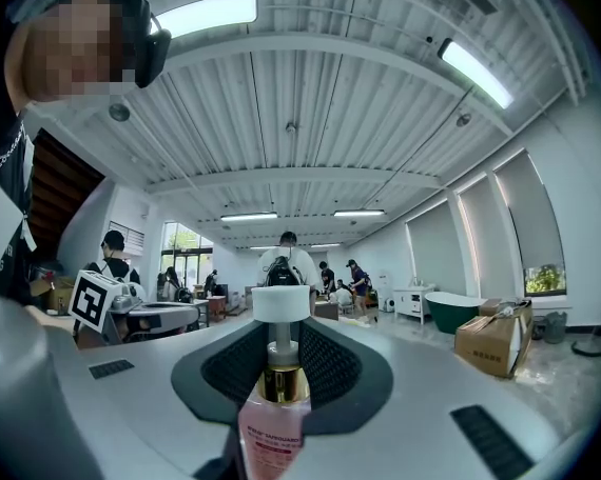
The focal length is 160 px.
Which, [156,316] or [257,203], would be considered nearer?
[156,316]

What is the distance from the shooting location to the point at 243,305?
5.307m

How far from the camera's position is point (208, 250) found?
17.443 feet

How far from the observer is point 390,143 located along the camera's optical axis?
6.124 ft

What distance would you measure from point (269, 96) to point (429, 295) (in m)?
4.129

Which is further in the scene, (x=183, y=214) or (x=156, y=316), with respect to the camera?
(x=183, y=214)

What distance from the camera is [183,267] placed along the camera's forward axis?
512.4cm

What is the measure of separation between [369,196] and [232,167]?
2.842 meters

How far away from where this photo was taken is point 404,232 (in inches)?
162.27

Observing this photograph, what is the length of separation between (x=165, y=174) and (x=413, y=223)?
5534 millimetres

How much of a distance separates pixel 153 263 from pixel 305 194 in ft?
10.151

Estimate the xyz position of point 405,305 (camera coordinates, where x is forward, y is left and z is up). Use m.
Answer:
(3.415, -2.582, -1.601)

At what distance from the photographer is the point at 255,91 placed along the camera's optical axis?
43.65 inches

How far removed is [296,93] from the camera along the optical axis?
46.58 inches

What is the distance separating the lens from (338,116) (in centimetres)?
147.4

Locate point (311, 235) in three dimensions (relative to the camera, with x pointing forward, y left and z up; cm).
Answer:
(556.1, -38.8, 16.3)

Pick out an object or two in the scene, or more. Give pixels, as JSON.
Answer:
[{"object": "cardboard box", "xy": [497, 345]}, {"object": "bottle", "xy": [272, 430]}, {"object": "green tub", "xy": [454, 307]}]

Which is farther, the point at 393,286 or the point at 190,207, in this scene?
the point at 393,286
